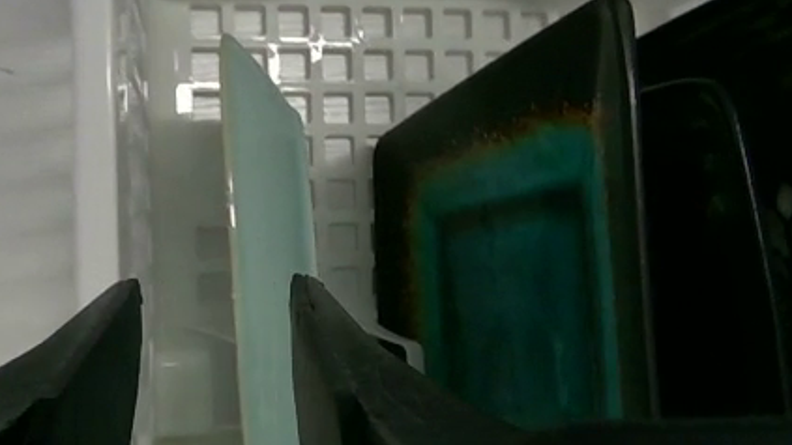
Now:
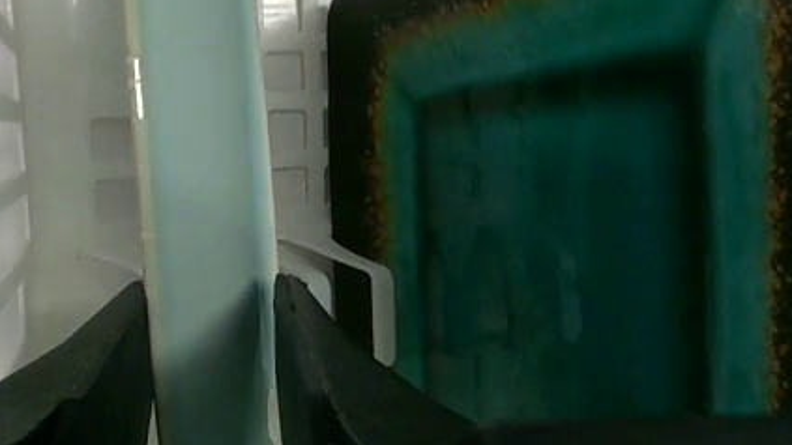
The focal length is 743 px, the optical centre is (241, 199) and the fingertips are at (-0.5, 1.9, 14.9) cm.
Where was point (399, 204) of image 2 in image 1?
[427, 295]
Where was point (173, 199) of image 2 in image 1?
[252, 274]
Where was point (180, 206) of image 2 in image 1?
[257, 279]
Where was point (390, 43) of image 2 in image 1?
[417, 175]
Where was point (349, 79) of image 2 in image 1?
[389, 200]
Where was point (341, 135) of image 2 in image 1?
[384, 242]
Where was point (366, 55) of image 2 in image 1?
[400, 182]
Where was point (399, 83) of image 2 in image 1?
[424, 204]
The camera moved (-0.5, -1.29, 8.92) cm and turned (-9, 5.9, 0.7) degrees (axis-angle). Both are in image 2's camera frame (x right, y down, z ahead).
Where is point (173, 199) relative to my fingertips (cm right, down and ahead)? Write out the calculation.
In image 1: (252, 274)
Lens distortion: small
Without the rotation = (252, 274) rotated by (9, -5.9, -0.7) degrees = (175, 157)
Disparity in y = 157 − 199 = -42 px
Pixels from centre = 157 − 199 = -42 px
Depth = (focal length × move down − pixels from centre × move ahead) / disparity = (743 × (-1.29) − (-42) × 8.92) / (-42) = (-958.47 − (-374.64)) / (-42) = -583.83 / (-42) = 13.9 cm
Right of the camera = (x − centre x) × depth / focal length = (173 − 241) × 13.9 / 743 = -1.3 cm
Down from the camera = (y − centre y) × depth / focal length = (199 − 199) × 13.9 / 743 = 0.0 cm
From the fingertips = (right, down, depth) − fingertips = (-1.3, 0.0, 13.9) − (-0.5, 1.9, 14.9) = (-0.8, -1.9, -1.0) cm
Is that point where the fingertips would close? no
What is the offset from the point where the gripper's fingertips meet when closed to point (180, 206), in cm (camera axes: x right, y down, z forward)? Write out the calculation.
In image 1: (257, 279)
Lens distortion: small
Without the rotation = (257, 279) rotated by (9, -5.9, -0.7) degrees = (181, 162)
Disparity in y = 162 − 206 = -44 px
Pixels from centre = 162 − 199 = -37 px
Depth = (focal length × move down − pixels from centre × move ahead) / disparity = (743 × (-1.29) − (-37) × 8.92) / (-44) = (-958.47 − (-330.04)) / (-44) = -628.43 / (-44) = 14.3 cm
Right of the camera = (x − centre x) × depth / focal length = (180 − 241) × 14.3 / 743 = -1.2 cm
Down from the camera = (y − centre y) × depth / focal length = (206 − 199) × 14.3 / 743 = 0.1 cm
From the fingertips = (right, down, depth) − fingertips = (-1.2, 0.1, 14.3) − (-0.5, 1.9, 14.9) = (-0.7, -1.8, -0.6) cm
Is that point where the fingertips would close? maybe
